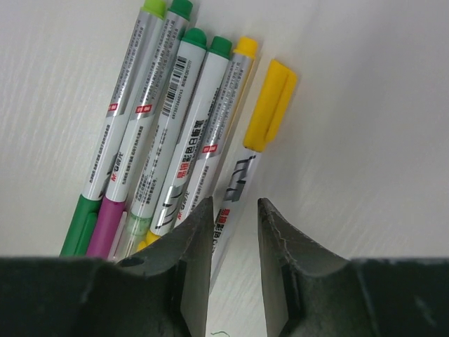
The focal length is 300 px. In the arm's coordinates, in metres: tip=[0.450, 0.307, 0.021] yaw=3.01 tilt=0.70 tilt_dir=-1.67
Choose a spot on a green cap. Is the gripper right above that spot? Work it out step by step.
Green cap: at (220, 48)
Where the gripper would land: (235, 202)
Error right in the image: about -0.005 m
Error up in the image: about 0.071 m
Image right, in the arm's axes = (cos(yaw), sin(yaw)) = (cos(3.01), sin(3.01)) = (-0.991, 0.131)
Image up, in the arm's axes = (-sin(yaw), cos(yaw)) = (-0.131, -0.991)
Move = error right * image right + error up * image up = -0.005 * (-0.991, 0.131) + 0.071 * (-0.131, -0.991) = (-0.004, -0.071) m
Goal = tip + move = (0.450, 0.307) + (-0.004, -0.071) = (0.446, 0.236) m
Length of the move = sqrt((-0.004)^2 + (-0.071)^2) = 0.071 m
Lined up (within 0.02 m)? 0.071 >= 0.02, so no
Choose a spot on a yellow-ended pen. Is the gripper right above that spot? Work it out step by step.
Yellow-ended pen: at (276, 91)
Where the gripper would land: (235, 202)
Error right in the image: about 0.019 m
Error up in the image: about 0.053 m
Image right, in the arm's axes = (cos(yaw), sin(yaw)) = (cos(3.01), sin(3.01)) = (-0.991, 0.131)
Image up, in the arm's axes = (-sin(yaw), cos(yaw)) = (-0.131, -0.991)
Move = error right * image right + error up * image up = 0.019 * (-0.991, 0.131) + 0.053 * (-0.131, -0.991) = (-0.026, -0.050) m
Goal = tip + move = (0.450, 0.307) + (-0.026, -0.050) = (0.424, 0.257) m
Length of the move = sqrt((-0.026)^2 + (-0.050)^2) = 0.056 m
Lined up (within 0.02 m)? 0.056 >= 0.02, so no
